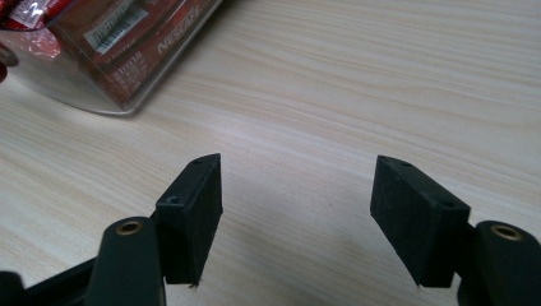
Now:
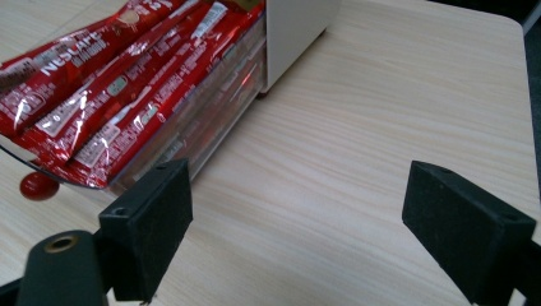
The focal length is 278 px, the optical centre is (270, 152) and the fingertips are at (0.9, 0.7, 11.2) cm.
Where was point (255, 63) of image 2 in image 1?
out of view
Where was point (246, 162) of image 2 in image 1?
[228, 55]
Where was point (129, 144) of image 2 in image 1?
out of view
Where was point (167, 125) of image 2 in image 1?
out of view
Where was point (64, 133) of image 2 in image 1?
out of view
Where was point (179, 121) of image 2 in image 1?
out of view
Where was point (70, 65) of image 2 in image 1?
out of view
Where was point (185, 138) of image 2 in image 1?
[149, 5]
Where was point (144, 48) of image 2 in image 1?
out of view
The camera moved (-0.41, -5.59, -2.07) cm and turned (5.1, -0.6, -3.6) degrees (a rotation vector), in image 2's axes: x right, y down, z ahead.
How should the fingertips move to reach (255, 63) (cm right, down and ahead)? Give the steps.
In image 1: out of view, so can't triangulate
Depth by eye ≈ 19.7 cm
Right of the camera = (x - centre x) × depth / focal length = (255 - 270) × 19.7 / 278 = -1.1 cm
Down from the camera = (y - centre y) × depth / focal length = (63 - 152) × 19.7 / 278 = -6.3 cm
From the fingertips = (right, down, depth) - fingertips = (-1.1, -6.3, 19.7) - (0.9, 0.7, 11.2) = (-2.0, -7.0, 8.5) cm
Between the fingers? no
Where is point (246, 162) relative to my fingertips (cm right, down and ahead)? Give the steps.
In image 1: (228, 55)
Lens distortion: small
Without the rotation = (228, 55) rotated by (-5.1, 0.6, 3.6) degrees = (237, 80)
Parallax in y = 80 - 162 = -82 px
Pixels from centre = 80 - 152 = -72 px
Depth = (focal length × move down - pixels from centre × move ahead) / parallax = (278 × (-5.59) - (-72) × (-2.07)) / (-82) = (-1554.02 - 149.04) / (-82) = -1703.06 / (-82) = 20.8 cm
Right of the camera = (x - centre x) × depth / focal length = (246 - 270) × 20.8 / 278 = -1.8 cm
Down from the camera = (y - centre y) × depth / focal length = (162 - 152) × 20.8 / 278 = 0.7 cm
From the fingertips = (right, down, depth) - fingertips = (-1.8, 0.7, 20.8) - (0.9, 0.7, 11.2) = (-2.7, 0.0, 9.6) cm
Between the fingers? no
